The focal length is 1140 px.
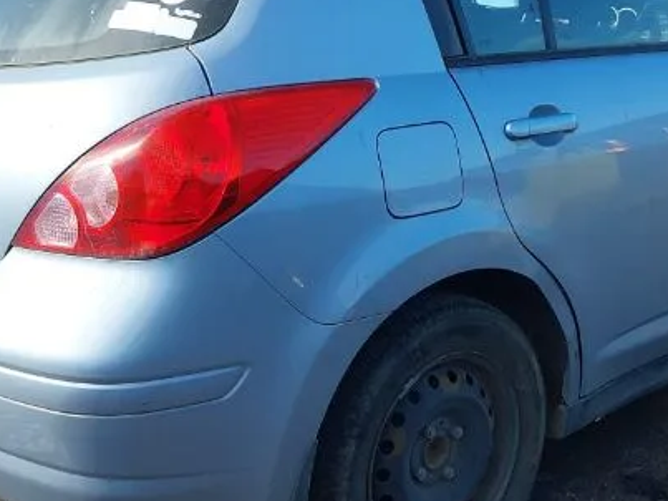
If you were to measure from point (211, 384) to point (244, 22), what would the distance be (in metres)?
0.69

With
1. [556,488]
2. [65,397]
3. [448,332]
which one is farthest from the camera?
[556,488]

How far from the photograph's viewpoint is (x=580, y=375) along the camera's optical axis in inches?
112

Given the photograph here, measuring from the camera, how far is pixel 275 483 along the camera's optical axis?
7.29 feet

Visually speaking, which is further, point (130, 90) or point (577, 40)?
point (577, 40)

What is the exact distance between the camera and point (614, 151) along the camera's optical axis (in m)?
2.72

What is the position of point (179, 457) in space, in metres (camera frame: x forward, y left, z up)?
(2.11, 0.28, -0.38)

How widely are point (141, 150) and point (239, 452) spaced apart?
0.59 m

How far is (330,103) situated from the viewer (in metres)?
2.22

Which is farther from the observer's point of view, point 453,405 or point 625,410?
point 625,410

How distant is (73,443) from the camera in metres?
2.09

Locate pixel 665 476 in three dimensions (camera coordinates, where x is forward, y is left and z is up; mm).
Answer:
(3144, -929, -634)

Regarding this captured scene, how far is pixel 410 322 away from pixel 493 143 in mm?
434

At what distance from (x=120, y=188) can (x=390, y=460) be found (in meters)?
0.87

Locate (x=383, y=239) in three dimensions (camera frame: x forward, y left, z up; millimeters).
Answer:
(2257, -99, 22)

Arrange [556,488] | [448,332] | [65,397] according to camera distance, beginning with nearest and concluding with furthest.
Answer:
[65,397], [448,332], [556,488]

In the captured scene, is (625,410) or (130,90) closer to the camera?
(130,90)

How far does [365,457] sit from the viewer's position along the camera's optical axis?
237 cm

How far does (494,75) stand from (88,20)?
881 millimetres

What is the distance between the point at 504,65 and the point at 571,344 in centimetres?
71

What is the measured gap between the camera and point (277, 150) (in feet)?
7.03

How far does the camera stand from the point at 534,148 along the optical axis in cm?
255

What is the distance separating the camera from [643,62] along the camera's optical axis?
2.88 meters
